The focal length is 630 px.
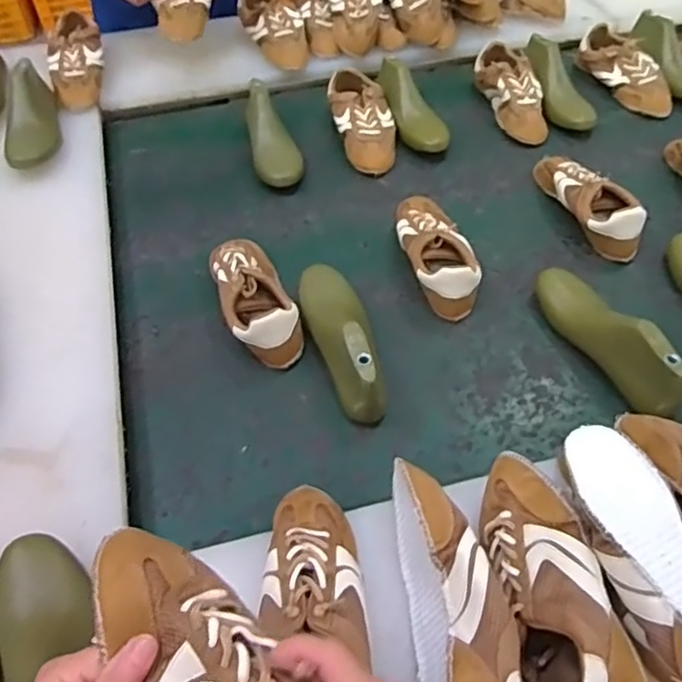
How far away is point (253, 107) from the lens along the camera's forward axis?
3.453ft

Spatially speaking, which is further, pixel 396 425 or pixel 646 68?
pixel 646 68

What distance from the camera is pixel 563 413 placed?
736mm

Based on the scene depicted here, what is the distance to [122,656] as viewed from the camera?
339 mm

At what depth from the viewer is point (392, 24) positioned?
46.87 inches

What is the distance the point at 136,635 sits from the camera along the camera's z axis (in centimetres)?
34.6

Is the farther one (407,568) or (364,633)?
(407,568)

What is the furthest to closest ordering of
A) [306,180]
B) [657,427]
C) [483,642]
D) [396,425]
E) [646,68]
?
1. [646,68]
2. [306,180]
3. [396,425]
4. [657,427]
5. [483,642]

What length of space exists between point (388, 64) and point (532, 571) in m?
0.90

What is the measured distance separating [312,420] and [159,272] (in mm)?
334

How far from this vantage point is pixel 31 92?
1007mm

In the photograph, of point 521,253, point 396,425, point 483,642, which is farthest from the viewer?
point 521,253

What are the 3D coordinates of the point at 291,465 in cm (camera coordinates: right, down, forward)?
(-5.5, 13.9, 69.9)

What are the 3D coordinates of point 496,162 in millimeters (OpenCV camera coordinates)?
(261, -299, 1052)

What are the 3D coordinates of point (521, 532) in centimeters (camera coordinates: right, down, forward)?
(15.4, 16.3, 53.6)

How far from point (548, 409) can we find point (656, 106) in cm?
70.6

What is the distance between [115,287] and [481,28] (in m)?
0.87

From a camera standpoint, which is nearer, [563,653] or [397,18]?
[563,653]

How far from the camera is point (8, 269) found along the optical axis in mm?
807

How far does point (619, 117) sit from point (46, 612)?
1.15 metres

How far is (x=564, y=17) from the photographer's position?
124.2 cm

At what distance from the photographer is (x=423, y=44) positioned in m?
1.18

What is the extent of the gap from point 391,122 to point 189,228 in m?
0.39
